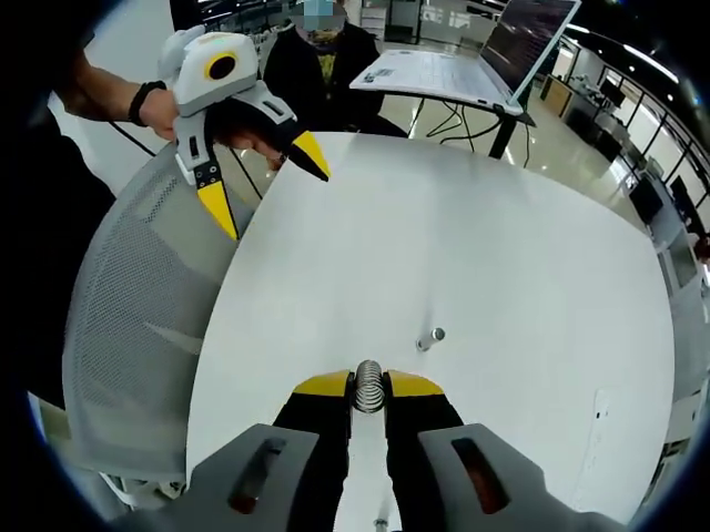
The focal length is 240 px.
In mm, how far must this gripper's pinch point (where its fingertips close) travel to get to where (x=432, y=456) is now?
83

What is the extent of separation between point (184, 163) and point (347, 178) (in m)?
0.260

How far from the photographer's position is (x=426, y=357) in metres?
0.233

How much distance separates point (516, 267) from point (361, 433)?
11.37 inches

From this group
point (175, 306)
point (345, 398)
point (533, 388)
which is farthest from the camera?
point (175, 306)

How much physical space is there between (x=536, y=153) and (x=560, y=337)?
7.816 ft

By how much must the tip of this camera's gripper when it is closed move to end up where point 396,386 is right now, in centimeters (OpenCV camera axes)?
(1.0, -1.2, -3.4)

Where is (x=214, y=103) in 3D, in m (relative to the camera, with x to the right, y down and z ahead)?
(-0.132, -0.147, 0.134)

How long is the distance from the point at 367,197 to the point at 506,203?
0.780ft

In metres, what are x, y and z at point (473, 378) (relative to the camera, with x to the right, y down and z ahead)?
(0.119, 0.119, 0.221)

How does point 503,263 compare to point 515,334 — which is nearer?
point 515,334

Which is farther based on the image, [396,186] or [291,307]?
[396,186]

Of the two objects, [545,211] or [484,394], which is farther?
[545,211]

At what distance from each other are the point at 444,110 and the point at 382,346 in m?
2.225

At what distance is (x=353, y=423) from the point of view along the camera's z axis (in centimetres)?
20.2

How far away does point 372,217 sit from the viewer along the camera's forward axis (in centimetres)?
31.6

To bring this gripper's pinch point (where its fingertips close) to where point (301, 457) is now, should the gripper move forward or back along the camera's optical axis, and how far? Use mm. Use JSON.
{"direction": "back", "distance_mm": 80}

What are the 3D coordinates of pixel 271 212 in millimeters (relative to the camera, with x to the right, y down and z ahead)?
(-140, -87, 323)

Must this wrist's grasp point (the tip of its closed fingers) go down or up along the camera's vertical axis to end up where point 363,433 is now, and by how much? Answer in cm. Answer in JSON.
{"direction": "down", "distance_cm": 10.4}

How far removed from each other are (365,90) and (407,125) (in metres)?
1.543

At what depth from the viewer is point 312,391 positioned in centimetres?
8.5

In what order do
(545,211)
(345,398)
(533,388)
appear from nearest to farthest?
1. (345,398)
2. (533,388)
3. (545,211)

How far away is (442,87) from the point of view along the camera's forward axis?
0.261 metres

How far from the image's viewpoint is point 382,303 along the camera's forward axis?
10.29 inches

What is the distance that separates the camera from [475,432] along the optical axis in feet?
0.168

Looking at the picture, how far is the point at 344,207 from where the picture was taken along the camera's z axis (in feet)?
1.062

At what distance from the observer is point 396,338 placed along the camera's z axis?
243mm
